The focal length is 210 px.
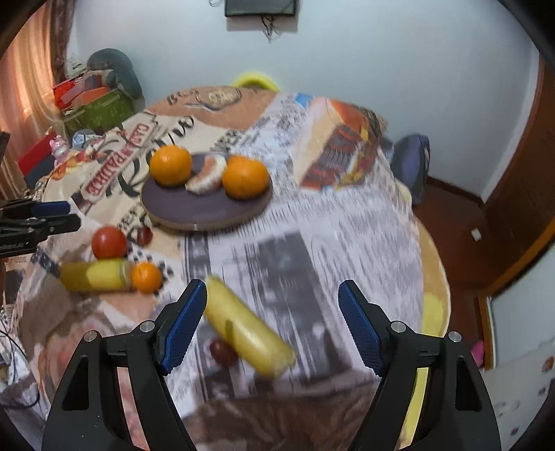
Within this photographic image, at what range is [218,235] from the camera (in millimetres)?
252

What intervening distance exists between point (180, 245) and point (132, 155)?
302 mm

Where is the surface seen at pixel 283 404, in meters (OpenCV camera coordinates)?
(0.011, 0.155, 0.143)

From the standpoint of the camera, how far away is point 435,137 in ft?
3.522

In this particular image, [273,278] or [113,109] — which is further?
[113,109]

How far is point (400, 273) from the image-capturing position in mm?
234

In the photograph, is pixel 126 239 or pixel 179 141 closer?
pixel 126 239

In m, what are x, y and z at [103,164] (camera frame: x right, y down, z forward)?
(-0.338, -0.131, 0.321)

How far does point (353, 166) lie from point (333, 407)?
0.376 metres

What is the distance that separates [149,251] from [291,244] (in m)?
0.175

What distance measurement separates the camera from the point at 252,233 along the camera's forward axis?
0.260 m

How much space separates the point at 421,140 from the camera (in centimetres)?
98.9

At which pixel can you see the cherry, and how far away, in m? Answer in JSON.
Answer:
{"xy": [224, 351], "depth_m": 0.164}

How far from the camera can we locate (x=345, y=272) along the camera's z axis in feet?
0.762

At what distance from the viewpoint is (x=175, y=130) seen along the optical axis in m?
0.408

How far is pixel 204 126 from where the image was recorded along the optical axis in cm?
44.5

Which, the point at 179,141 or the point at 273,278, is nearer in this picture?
the point at 273,278

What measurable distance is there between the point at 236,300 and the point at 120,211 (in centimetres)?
23.6
